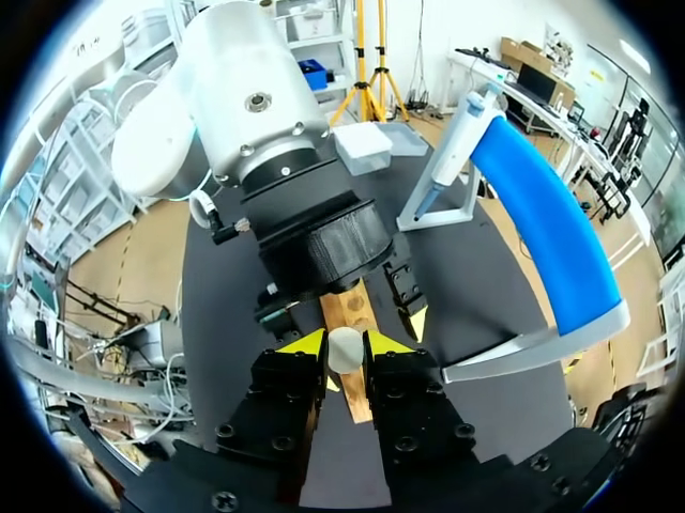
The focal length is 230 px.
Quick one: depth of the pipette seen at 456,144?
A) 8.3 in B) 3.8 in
A
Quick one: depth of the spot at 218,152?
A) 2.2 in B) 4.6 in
B
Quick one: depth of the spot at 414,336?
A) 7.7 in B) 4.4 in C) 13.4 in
A
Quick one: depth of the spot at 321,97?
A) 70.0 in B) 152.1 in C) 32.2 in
A
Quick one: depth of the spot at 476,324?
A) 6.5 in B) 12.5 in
B
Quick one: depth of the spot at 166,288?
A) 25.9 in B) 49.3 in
B
